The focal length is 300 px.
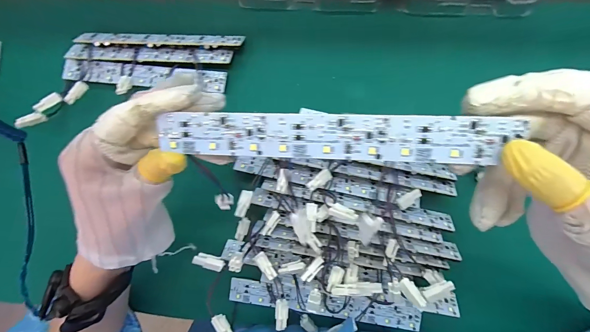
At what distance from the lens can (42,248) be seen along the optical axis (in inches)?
11.14

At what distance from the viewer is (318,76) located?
13.74 inches

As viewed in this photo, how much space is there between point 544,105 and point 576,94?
0.038 ft

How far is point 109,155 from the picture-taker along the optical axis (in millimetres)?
173

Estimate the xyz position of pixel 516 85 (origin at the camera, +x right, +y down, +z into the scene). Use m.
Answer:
(0.104, -0.038, 0.142)

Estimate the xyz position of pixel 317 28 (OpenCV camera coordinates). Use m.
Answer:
(0.025, -0.156, 0.343)

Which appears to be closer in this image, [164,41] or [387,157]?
[387,157]

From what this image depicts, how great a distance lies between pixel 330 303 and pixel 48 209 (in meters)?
0.29

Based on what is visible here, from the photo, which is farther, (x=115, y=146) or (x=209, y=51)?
(x=209, y=51)

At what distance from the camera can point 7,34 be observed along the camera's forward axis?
482 millimetres

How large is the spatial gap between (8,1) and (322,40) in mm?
501

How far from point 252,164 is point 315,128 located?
0.17 metres

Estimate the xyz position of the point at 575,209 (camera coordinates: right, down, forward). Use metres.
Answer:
(0.121, 0.019, 0.131)

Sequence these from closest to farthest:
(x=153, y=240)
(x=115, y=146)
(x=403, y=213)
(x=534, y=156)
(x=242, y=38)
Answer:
1. (x=534, y=156)
2. (x=115, y=146)
3. (x=153, y=240)
4. (x=403, y=213)
5. (x=242, y=38)

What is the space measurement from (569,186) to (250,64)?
298 mm

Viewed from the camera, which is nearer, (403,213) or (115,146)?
(115,146)

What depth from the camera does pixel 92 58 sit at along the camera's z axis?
0.35 m

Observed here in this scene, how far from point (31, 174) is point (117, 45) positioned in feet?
0.59

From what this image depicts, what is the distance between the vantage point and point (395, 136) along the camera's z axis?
156 millimetres

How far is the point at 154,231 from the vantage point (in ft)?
0.70

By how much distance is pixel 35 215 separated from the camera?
0.884ft

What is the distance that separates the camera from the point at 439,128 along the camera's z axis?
0.15 meters

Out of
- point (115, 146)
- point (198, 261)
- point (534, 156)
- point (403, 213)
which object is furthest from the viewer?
point (403, 213)
